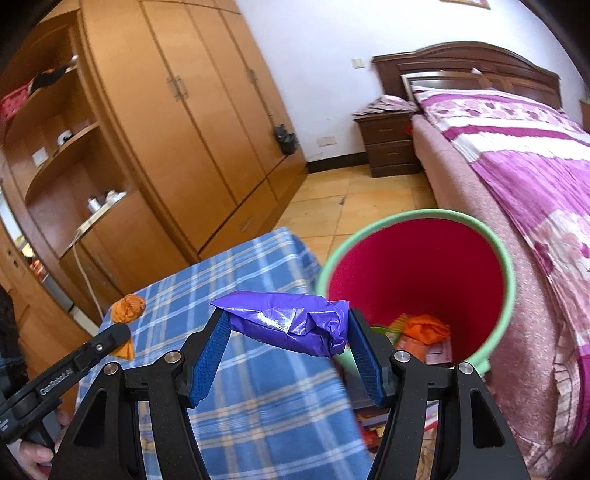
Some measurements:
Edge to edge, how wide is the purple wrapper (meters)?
Roughly 0.029m.
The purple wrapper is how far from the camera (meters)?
Depth: 0.105m.
